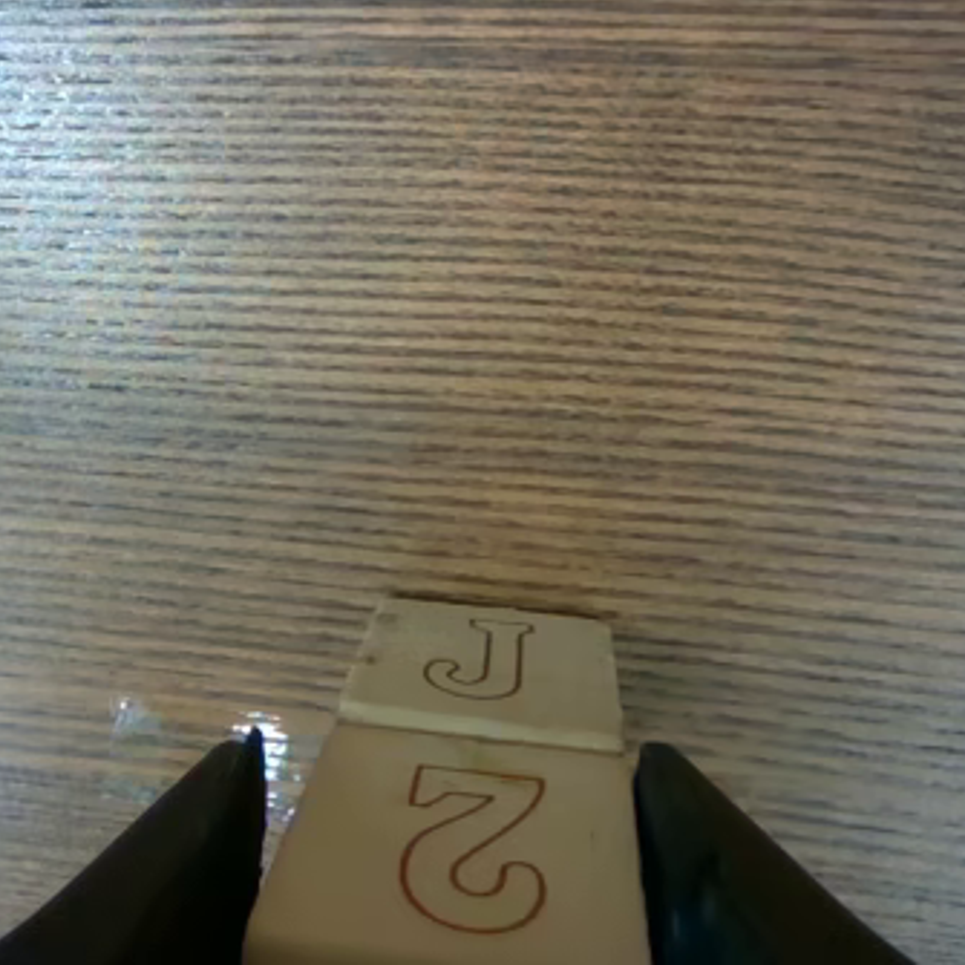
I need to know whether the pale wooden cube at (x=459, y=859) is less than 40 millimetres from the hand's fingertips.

yes

